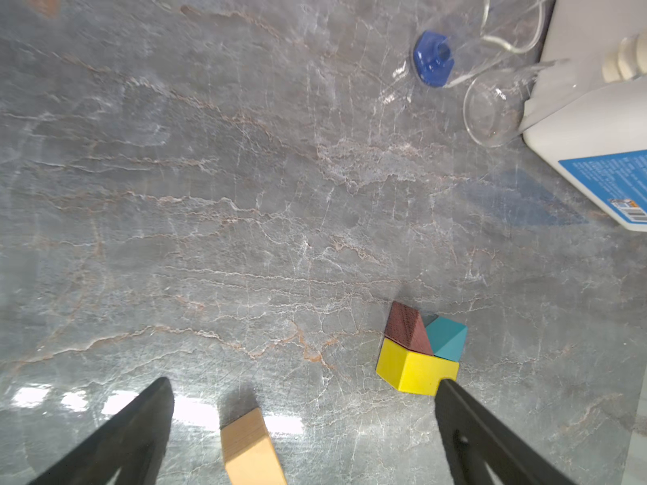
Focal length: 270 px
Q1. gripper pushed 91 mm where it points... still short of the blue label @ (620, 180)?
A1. yep

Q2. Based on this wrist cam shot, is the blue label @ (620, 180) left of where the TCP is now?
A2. nope

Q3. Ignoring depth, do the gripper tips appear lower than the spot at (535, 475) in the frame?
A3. nope

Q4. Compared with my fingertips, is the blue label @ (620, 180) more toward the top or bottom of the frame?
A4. top

